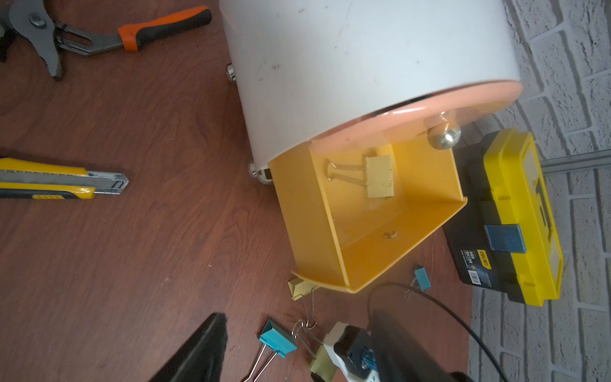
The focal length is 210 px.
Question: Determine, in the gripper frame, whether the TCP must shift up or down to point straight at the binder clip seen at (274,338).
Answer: To aim directly at the binder clip seen at (274,338), the end effector must shift, in its own frame, down.

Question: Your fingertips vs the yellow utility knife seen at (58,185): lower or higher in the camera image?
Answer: In the camera image, the fingertips appear lower than the yellow utility knife seen at (58,185).

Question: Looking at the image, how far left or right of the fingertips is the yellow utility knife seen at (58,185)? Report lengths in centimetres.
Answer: Roughly 21.6 centimetres left for the yellow utility knife seen at (58,185).

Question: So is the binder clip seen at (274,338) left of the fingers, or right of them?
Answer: For the binder clip seen at (274,338), it's left.

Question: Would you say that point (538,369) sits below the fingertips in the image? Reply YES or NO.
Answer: YES.

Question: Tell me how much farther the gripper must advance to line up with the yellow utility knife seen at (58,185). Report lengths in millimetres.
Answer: 111 millimetres forward.

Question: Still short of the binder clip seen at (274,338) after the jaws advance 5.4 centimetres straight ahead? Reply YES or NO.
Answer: YES

